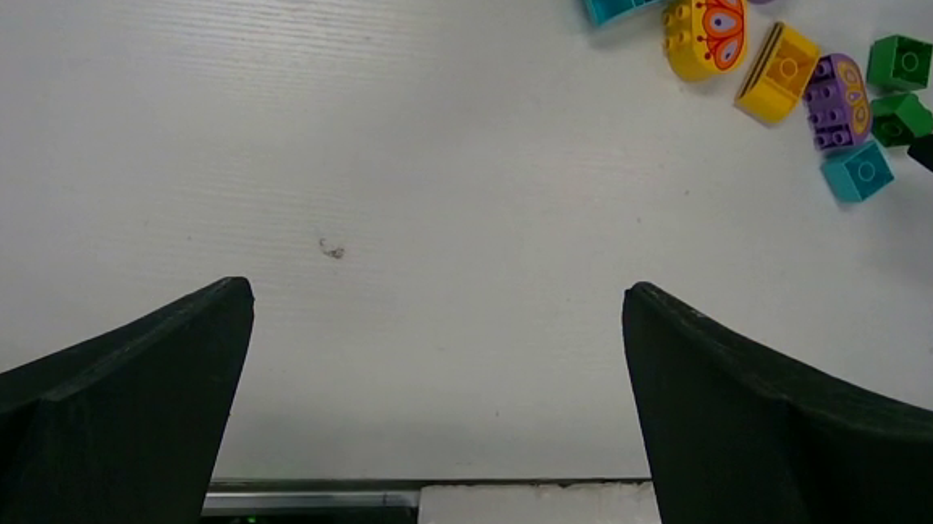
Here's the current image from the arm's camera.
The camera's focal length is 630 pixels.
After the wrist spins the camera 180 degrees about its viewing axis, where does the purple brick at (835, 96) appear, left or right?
Left
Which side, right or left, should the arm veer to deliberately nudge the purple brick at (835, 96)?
Right
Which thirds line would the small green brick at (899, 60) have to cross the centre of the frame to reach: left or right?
Left
